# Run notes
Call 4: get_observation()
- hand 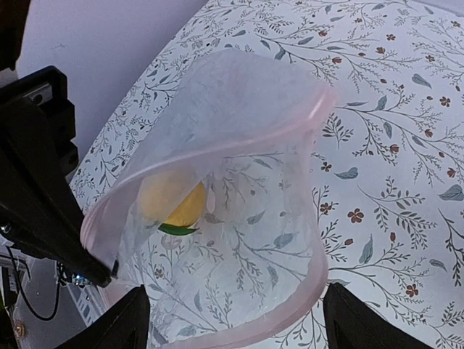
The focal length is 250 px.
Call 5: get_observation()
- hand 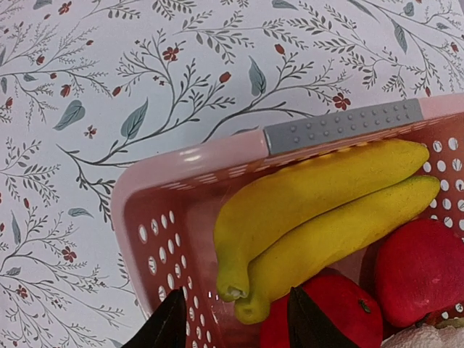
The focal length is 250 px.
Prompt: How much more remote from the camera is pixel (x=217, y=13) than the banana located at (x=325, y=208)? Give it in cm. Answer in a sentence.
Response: The offset in depth of pixel (x=217, y=13) relative to the banana located at (x=325, y=208) is 3.4 cm.

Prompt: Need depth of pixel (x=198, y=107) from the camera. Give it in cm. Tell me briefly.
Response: Measured from the camera, pixel (x=198, y=107) is 17.2 cm away.

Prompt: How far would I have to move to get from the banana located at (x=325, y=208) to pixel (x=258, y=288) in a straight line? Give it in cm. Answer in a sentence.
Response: The straight-line distance between the banana located at (x=325, y=208) and pixel (x=258, y=288) is 6.2 cm.

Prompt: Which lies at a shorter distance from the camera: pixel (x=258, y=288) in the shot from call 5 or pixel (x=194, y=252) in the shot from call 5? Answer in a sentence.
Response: Of pixel (x=258, y=288) in the shot from call 5 and pixel (x=194, y=252) in the shot from call 5, the lower depth value goes to pixel (x=258, y=288) in the shot from call 5.

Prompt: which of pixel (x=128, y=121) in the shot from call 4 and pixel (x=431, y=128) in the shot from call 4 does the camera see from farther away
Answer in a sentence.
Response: Out of pixel (x=128, y=121) in the shot from call 4 and pixel (x=431, y=128) in the shot from call 4, the one further from the camera is pixel (x=128, y=121) in the shot from call 4.

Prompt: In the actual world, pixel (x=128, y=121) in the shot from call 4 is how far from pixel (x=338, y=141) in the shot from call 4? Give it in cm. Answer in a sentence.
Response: The distance separating pixel (x=128, y=121) in the shot from call 4 and pixel (x=338, y=141) in the shot from call 4 is roughly 42.3 cm.

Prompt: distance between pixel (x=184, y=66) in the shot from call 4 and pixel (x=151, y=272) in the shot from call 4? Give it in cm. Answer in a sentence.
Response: A straight line from pixel (x=184, y=66) in the shot from call 4 to pixel (x=151, y=272) in the shot from call 4 would be 40.3 cm long.

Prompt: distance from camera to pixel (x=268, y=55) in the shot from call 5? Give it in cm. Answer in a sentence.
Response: Seen from the camera, pixel (x=268, y=55) in the shot from call 5 lies at a depth of 17.5 cm.

